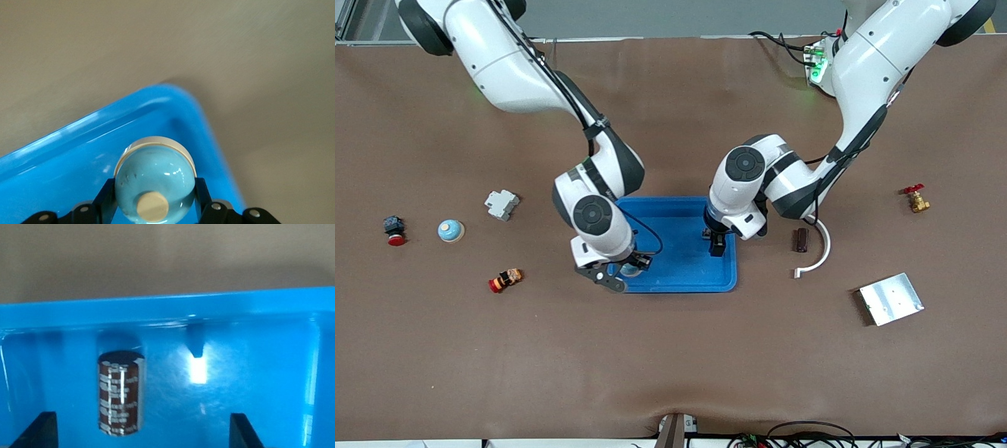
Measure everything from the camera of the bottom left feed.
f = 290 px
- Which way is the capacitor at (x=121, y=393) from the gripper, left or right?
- left
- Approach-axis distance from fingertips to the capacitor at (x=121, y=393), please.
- 0.011 meters
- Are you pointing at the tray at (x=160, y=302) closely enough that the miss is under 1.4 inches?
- nope
